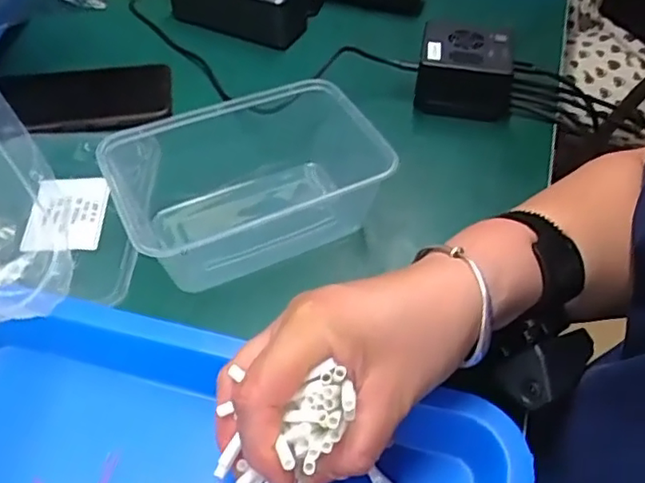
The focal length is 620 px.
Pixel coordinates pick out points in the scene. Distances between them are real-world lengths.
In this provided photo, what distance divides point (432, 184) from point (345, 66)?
5.14 inches

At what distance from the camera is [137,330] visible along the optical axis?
0.351 metres

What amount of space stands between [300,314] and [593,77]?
33.93 inches

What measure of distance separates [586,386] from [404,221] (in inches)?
7.09

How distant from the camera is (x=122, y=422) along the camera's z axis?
350 millimetres

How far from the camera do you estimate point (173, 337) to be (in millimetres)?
346

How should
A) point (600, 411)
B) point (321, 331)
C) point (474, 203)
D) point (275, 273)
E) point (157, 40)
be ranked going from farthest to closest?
point (157, 40) → point (474, 203) → point (275, 273) → point (600, 411) → point (321, 331)

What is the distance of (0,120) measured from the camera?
38.5 centimetres

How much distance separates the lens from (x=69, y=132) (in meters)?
0.508

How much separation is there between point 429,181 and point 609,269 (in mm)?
166

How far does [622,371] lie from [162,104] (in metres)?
0.422

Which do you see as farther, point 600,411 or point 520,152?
point 520,152

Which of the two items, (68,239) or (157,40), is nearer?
(68,239)

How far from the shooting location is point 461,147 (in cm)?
51.0

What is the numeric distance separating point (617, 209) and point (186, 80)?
15.71 inches

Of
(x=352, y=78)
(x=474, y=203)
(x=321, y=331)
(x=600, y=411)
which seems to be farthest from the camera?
(x=352, y=78)

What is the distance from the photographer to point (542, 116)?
0.529 m

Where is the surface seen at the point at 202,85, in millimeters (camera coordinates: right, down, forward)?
(-109, -143, 570)

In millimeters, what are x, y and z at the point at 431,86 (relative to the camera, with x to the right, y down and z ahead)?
(92, -130, 513)

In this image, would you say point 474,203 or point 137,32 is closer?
point 474,203

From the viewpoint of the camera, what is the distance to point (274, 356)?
26.0cm

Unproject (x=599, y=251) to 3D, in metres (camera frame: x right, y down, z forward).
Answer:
(0.163, 0.006, 0.356)

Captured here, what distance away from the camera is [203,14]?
0.615 metres
